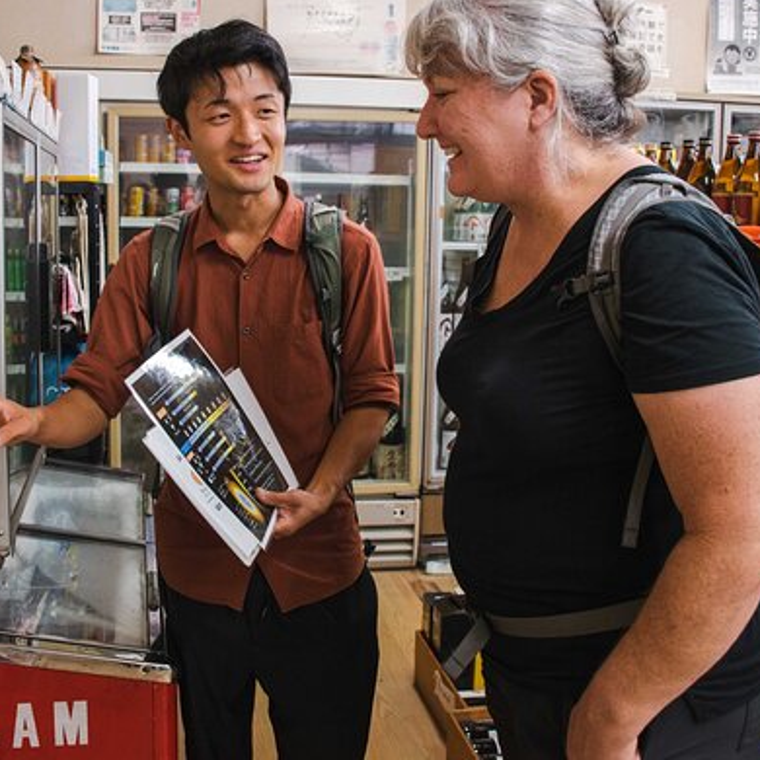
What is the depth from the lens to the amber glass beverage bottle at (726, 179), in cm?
237.9
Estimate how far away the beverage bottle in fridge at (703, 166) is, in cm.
249.2
